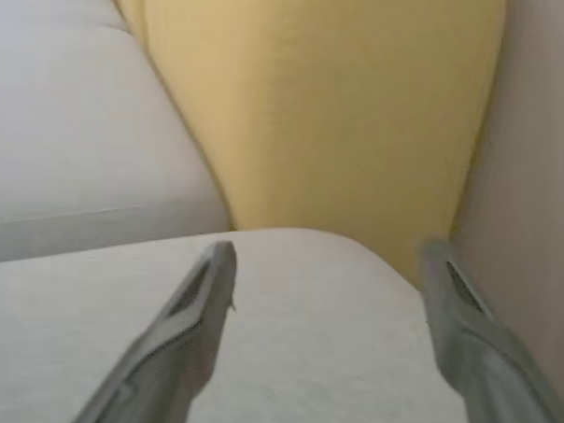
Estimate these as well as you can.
larger camera distance the point at (48, 413) or the point at (80, 47) ... point at (80, 47)
the point at (14, 273) behind the point at (38, 420) (depth) (inches) ... 4.5
further back: the point at (35, 11) or the point at (409, 236) ... point at (35, 11)
estimated depth of the point at (439, 40) (inches) ... 19.1
dist the point at (35, 11) to the point at (48, 413) (inches) ... 60.7
the point at (439, 40) distance from the point at (38, 420) (inches) ... 18.9
